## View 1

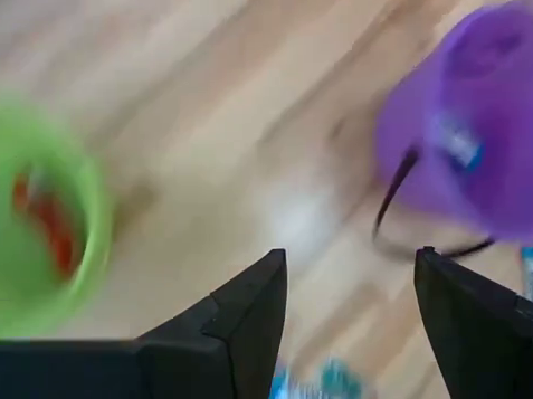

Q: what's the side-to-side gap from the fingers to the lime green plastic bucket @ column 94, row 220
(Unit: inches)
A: Left: 5.5 inches.
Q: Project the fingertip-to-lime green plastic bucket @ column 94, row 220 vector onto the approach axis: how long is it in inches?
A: About 3.7 inches.
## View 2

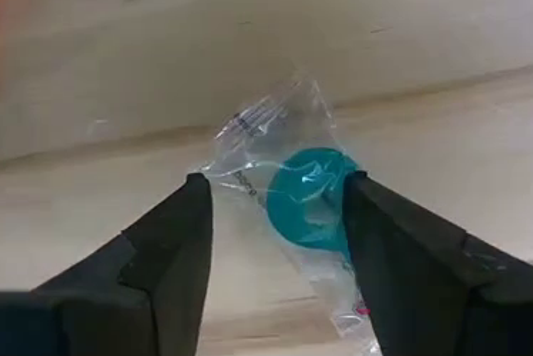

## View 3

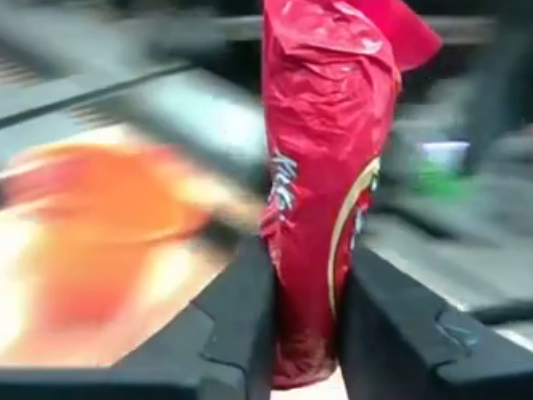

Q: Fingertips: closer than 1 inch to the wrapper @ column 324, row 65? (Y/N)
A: N.
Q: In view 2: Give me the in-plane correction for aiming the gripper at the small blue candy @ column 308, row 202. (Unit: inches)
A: Right: 0.3 inches, down: 0.1 inches.
